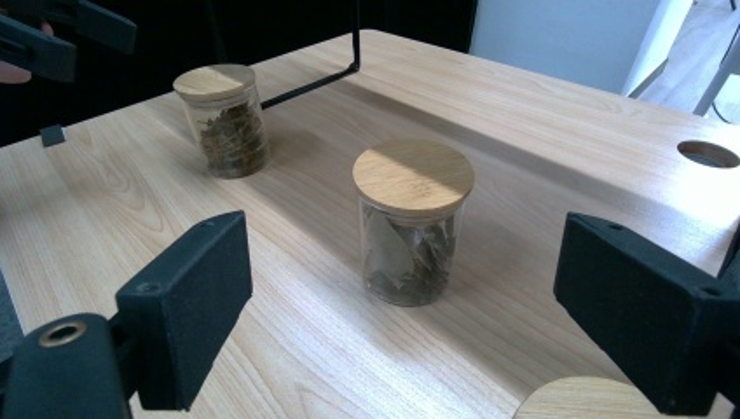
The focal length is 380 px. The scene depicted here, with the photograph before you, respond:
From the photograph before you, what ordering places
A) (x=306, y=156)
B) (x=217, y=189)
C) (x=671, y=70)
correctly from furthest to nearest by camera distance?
(x=671, y=70) > (x=306, y=156) > (x=217, y=189)

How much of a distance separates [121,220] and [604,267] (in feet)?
1.145

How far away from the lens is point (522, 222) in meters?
0.301

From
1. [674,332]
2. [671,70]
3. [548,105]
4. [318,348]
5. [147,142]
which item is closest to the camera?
[674,332]

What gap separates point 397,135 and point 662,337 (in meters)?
0.356

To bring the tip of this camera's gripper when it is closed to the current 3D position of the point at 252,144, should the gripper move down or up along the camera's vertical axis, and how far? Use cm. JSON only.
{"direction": "up", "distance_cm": 6.5}

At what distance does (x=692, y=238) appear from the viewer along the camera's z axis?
0.283 metres

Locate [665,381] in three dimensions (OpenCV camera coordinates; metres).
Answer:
(0.052, 0.030, 0.066)

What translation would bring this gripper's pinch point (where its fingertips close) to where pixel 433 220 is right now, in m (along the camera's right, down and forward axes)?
(0.025, 0.000, 0.084)

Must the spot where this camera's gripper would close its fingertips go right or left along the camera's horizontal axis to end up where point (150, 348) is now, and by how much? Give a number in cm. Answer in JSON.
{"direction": "left", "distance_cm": 4.6}

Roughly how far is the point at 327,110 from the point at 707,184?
380 mm

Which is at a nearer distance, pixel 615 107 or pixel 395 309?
pixel 395 309

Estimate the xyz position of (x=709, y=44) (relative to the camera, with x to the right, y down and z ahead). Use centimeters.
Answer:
(206.9, -99.9, 229.6)

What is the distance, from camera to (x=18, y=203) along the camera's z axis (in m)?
0.339

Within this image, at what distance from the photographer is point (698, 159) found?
0.362 metres

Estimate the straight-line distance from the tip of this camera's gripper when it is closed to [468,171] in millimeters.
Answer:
110

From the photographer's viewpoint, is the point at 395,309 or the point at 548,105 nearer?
the point at 395,309

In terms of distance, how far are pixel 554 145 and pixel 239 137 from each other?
0.997 ft

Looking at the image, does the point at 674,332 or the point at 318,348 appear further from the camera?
the point at 318,348

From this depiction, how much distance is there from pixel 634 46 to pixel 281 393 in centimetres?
178.9

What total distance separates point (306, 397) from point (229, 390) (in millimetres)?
43

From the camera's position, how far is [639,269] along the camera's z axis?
0.069m

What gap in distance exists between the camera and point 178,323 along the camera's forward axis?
6.5 centimetres

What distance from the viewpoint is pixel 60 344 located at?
5.5 centimetres

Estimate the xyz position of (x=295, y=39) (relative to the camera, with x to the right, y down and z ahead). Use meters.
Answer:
(-0.245, -0.566, 1.263)

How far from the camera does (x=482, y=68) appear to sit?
21.06 inches

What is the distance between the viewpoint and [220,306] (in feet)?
0.265
